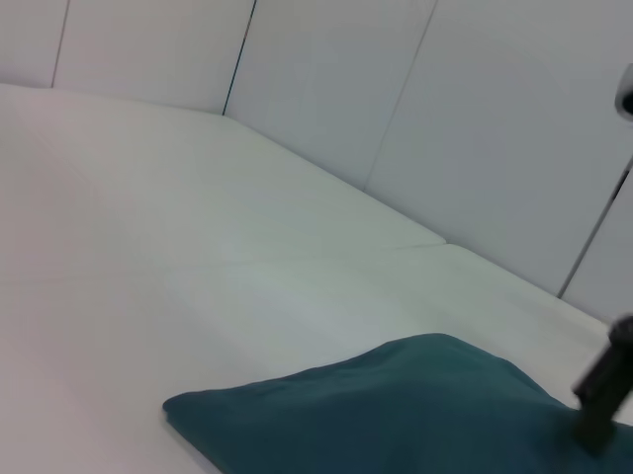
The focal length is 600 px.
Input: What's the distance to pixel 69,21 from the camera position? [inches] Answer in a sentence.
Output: The distance from the camera to pixel 69,21 is 37.7 in.
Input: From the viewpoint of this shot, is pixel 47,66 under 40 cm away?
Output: nope
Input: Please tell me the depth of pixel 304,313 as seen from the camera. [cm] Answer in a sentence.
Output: Pixel 304,313 sits 55.2 cm from the camera.
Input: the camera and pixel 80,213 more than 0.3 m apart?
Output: yep
